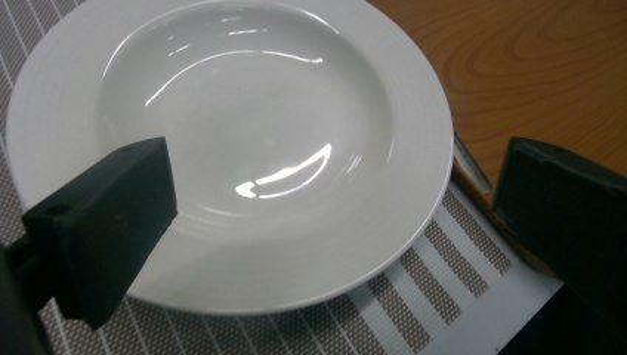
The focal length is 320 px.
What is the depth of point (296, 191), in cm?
17.4
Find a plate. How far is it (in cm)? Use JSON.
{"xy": [286, 89], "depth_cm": 20.4}
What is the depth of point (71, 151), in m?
0.146
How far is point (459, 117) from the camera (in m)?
0.220
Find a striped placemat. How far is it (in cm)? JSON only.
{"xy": [391, 315], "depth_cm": 15.8}
